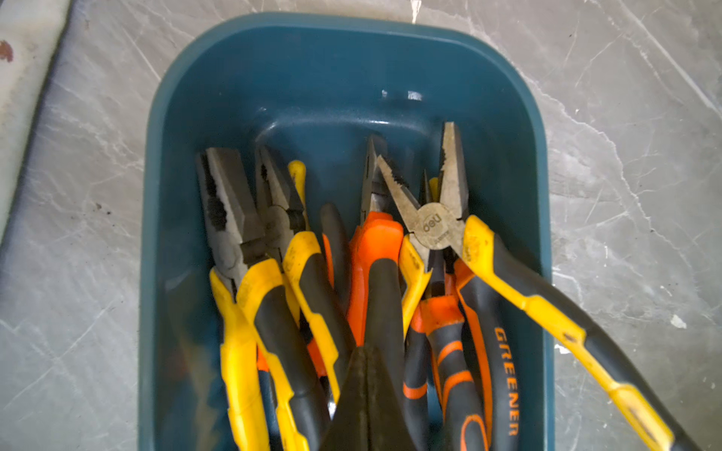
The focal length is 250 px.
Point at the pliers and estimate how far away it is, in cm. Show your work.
Pixel: (291, 245)
Endpoints: (286, 278), (325, 264)
Span in the image = sqrt((325 - 286)^2 + (278 - 264)^2) = 41 px
Physical span: about 1.9 cm
Distance from the camera = focal length * physical span / span in the image = 250 * 1.9 / 41 = 11.6 cm
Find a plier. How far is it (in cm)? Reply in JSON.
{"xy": [440, 224], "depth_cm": 11.2}
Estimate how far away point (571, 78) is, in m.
0.190
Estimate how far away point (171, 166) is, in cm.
9.6
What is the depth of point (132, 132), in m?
0.151
